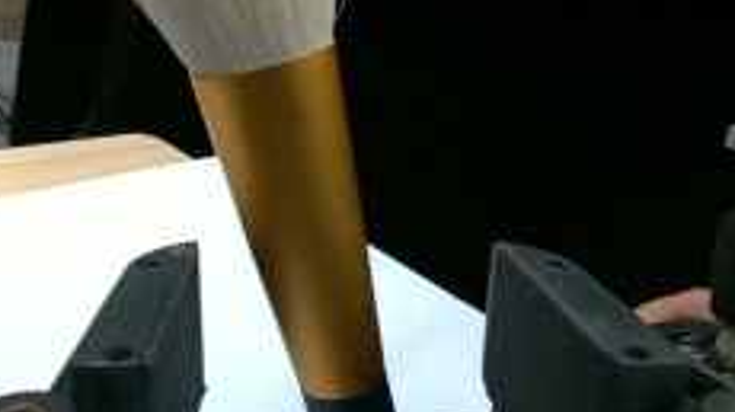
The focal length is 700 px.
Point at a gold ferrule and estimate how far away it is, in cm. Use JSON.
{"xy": [273, 110], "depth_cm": 7.5}
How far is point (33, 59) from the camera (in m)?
1.401
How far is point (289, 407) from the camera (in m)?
0.369
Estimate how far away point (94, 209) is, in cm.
48.3
